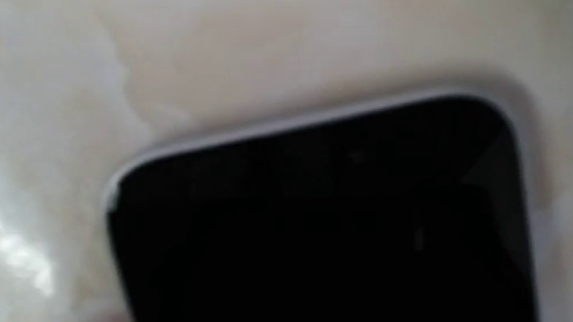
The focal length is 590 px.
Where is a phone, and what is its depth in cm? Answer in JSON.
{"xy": [347, 241], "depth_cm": 9.9}
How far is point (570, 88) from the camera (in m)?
0.107
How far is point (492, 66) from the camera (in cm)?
10.6
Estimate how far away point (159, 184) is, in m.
0.099
